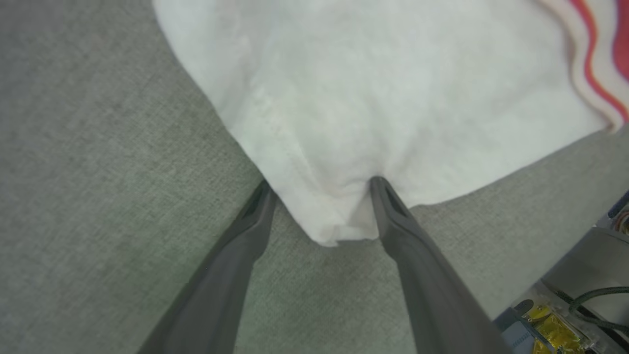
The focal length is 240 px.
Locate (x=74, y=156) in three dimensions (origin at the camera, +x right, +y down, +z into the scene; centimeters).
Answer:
(-7.2, -0.4, 7.0)

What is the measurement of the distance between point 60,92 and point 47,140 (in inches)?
0.58

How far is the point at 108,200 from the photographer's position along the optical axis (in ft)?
0.244

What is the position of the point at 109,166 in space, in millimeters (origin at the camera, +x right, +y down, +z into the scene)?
(-64, -1, 73)

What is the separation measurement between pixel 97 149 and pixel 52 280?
0.044m

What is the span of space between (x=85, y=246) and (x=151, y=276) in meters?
0.022

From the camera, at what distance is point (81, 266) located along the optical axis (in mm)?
73

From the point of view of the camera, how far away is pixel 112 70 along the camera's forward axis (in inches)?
2.75

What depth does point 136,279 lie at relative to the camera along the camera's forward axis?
80 millimetres

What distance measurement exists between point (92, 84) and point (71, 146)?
20 millimetres

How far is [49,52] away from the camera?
0.204 feet

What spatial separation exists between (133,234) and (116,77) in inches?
1.97

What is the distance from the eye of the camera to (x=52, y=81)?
65 millimetres

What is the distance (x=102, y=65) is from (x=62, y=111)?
1.8 cm

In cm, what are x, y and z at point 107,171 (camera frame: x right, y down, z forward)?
(-6.5, 0.1, 7.3)

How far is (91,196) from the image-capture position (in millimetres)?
72

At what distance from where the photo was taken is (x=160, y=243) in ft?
0.265

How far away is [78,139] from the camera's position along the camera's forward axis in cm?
6.9
